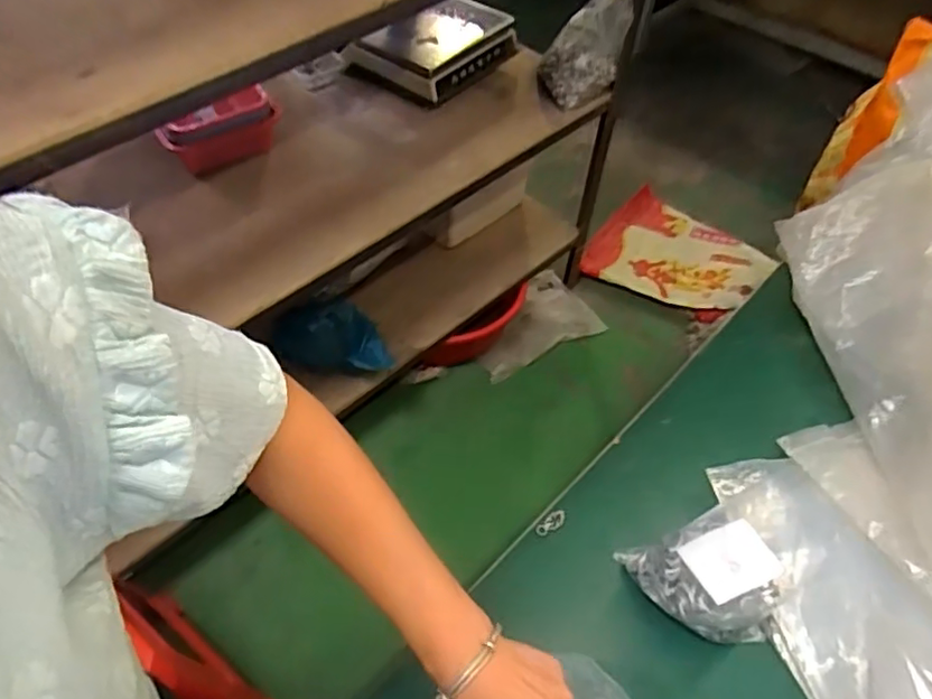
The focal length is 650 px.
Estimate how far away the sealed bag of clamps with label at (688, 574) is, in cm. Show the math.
Edges: (674, 533), (763, 641)
Physical size ~ 12.6 cm
Size in pixels = sqrt((763 - 674)**2 + (641 - 533)**2) = 140 px
Distance = focal length * physical size / size in pixels = 650 * 12.6 / 140 = 58.5 cm
